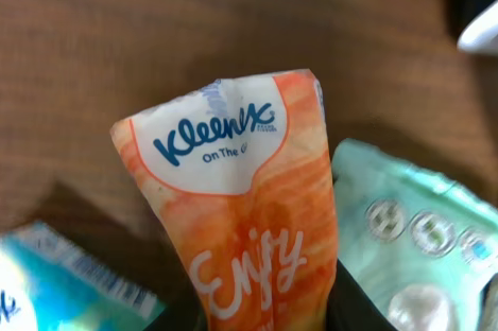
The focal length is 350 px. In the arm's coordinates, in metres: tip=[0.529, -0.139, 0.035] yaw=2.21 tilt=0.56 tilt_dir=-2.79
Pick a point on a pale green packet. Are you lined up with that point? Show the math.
Pale green packet: pixel (427, 240)
Spot straight below the gripper: (260, 272)
Error right in the image ~ 0.056 m
Error up in the image ~ 0.006 m
Image right, in the arm's axes = (cos(yaw), sin(yaw)) = (cos(2.21), sin(2.21)) = (-0.597, 0.803)
Image up, in the arm's axes = (-sin(yaw), cos(yaw)) = (-0.803, -0.597)
Move = error right * image right + error up * image up = 0.056 * (-0.597, 0.803) + 0.006 * (-0.803, -0.597) = (-0.038, 0.041) m
New position = tip + move = (0.529, -0.139) + (-0.038, 0.041) = (0.491, -0.098) m
Length of the move = sqrt((-0.038)**2 + 0.041**2) = 0.056 m
Lined up (within 0.02 m)? 0.056 >= 0.02, so no
